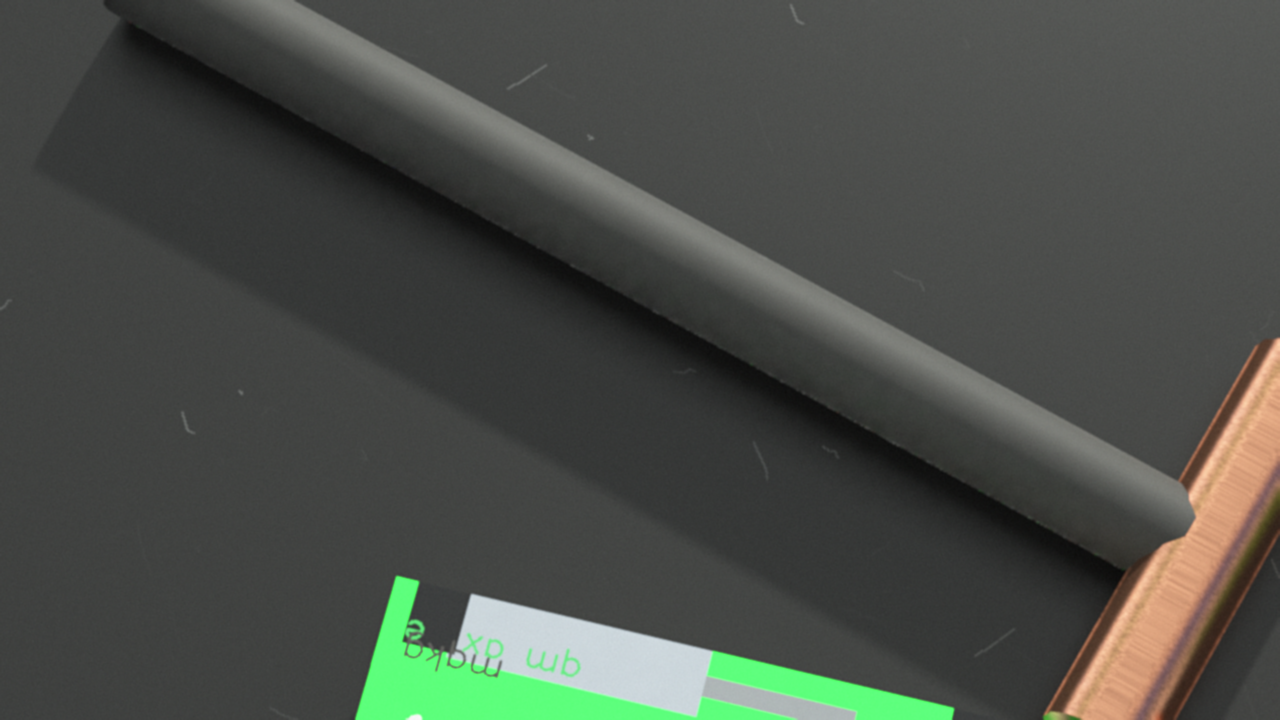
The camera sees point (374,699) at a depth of 0.808 m.
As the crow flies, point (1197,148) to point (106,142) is 0.278 m.
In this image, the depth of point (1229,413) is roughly 0.831 m.
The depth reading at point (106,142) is 0.880 m.
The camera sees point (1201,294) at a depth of 0.866 m.
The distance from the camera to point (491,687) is 0.809 m.
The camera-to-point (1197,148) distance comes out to 0.882 m.
